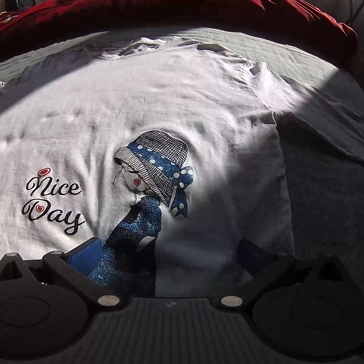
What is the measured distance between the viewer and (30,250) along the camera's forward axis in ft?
0.425

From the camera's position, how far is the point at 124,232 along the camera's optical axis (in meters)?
0.144

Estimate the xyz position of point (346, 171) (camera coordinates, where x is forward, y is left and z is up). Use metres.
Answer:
(0.191, -0.196, 0.016)

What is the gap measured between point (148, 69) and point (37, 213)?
23.3cm

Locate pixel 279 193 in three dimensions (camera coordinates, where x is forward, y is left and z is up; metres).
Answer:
(0.166, -0.084, -0.009)

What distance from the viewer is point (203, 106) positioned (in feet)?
0.708

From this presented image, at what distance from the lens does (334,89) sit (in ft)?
1.010

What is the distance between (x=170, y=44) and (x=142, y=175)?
0.287m

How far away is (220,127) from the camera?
0.200 metres

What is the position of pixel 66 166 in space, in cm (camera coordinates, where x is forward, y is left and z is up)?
(17.2, 10.7, 1.5)

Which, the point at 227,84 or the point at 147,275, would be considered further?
the point at 227,84

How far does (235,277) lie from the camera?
5.21 inches

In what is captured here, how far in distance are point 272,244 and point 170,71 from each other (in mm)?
245

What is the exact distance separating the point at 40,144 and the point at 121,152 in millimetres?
104

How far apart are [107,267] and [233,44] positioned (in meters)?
0.450

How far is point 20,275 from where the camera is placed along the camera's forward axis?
0.194ft

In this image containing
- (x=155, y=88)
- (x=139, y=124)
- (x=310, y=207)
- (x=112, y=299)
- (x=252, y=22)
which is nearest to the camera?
(x=112, y=299)

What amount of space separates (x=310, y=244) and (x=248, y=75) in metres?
0.249

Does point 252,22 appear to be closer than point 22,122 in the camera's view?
No

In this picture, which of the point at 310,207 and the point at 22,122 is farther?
the point at 22,122

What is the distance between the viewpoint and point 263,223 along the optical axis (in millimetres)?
153

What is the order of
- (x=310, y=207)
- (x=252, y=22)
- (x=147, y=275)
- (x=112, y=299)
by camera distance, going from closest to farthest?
(x=112, y=299)
(x=147, y=275)
(x=310, y=207)
(x=252, y=22)

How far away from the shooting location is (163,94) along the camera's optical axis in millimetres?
226
